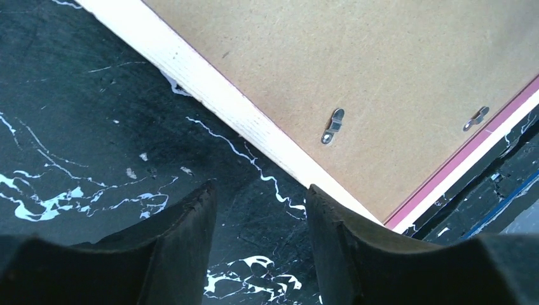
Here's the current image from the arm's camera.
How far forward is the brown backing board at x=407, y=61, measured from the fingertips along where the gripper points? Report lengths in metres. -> 0.065 metres
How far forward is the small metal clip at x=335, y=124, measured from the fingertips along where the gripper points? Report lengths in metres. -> 0.036 metres
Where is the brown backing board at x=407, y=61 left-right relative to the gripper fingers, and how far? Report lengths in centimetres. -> right: 8.7 centimetres
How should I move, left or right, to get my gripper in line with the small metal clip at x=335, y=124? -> right
